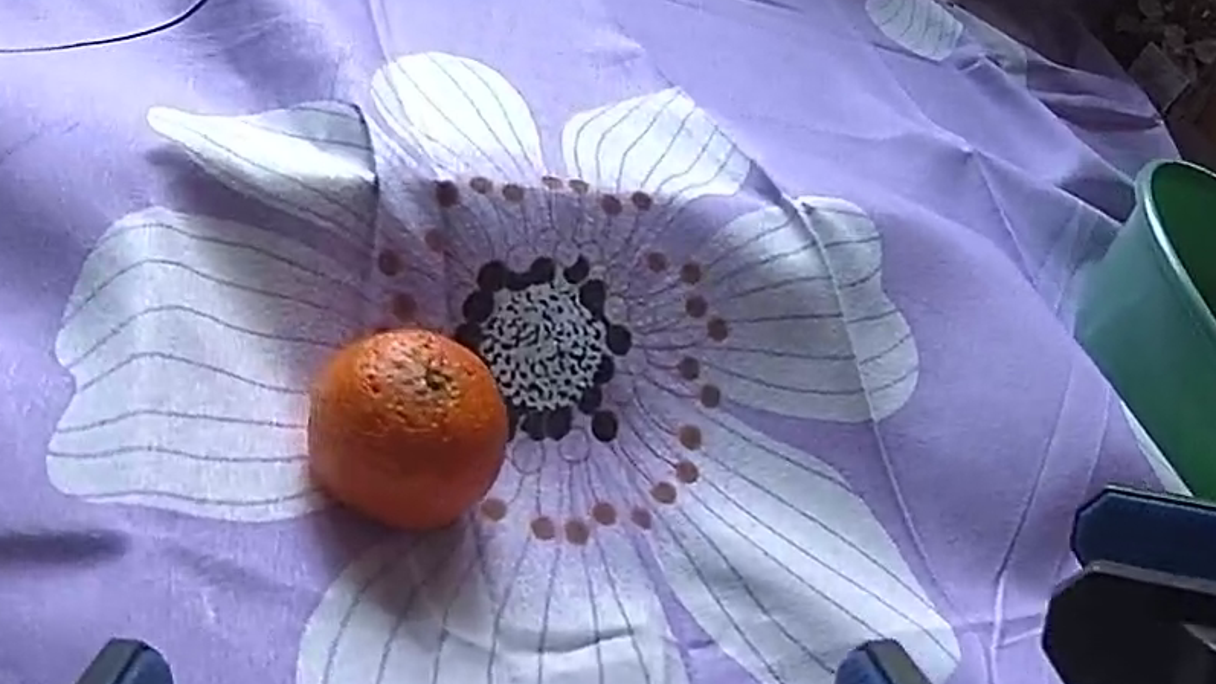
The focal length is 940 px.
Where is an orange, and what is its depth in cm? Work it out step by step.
Location: (408, 412)
Edge pixels: (315, 380), (496, 471)
Apparent span = sqrt((496 - 315)^2 + (471 - 380)^2) = 203 px
Real span ≈ 4.1 cm
Distance = focal length * real span / apparent span = 940 * 4.1 / 203 = 19.0 cm
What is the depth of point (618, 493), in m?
0.221
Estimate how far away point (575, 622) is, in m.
0.200
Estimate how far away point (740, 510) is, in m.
0.228
